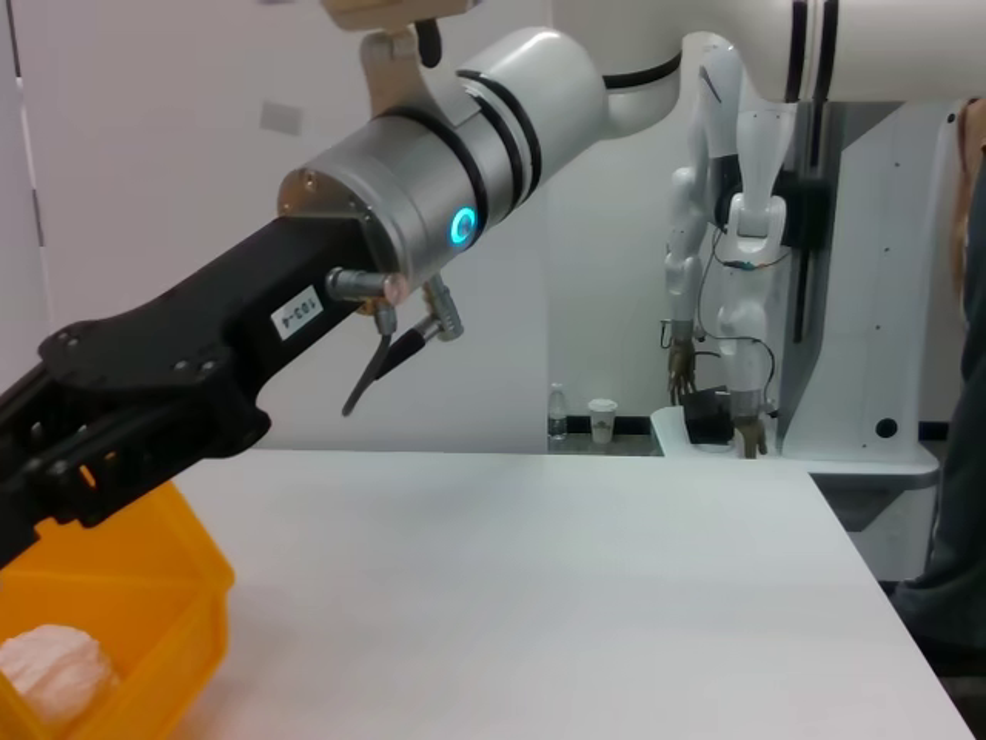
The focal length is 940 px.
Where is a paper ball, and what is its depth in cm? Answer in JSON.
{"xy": [56, 663], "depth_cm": 39.3}
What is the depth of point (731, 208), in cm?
178.6
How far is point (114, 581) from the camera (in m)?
0.436
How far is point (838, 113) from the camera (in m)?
1.835
